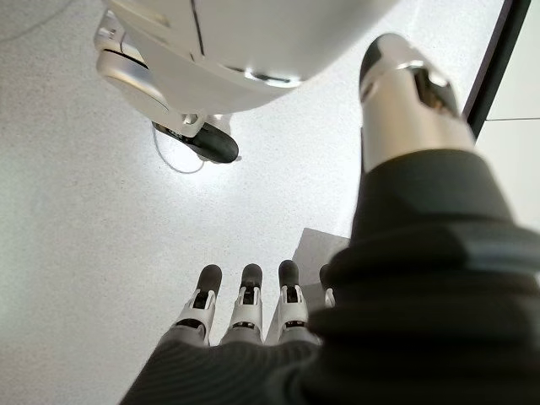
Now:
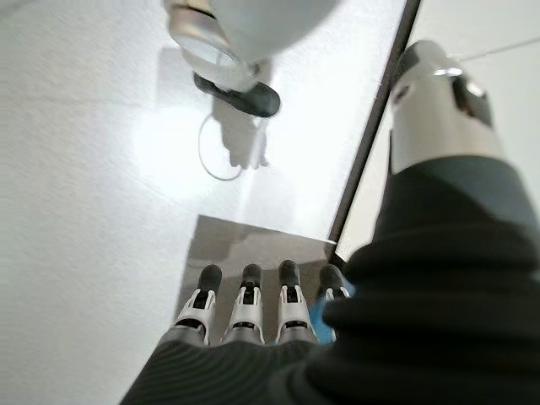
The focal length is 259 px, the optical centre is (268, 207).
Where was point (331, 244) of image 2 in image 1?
hidden
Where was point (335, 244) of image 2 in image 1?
hidden
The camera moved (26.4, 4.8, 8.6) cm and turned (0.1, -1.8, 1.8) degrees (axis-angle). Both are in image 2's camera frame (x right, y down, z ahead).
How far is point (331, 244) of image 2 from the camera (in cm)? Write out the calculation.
Same point in image 1: hidden, so can't triangulate
Depth by eye ≈ 64.4 cm
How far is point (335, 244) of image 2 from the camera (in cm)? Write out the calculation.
Same point in image 1: hidden, so can't triangulate
Depth by eye ≈ 64.7 cm
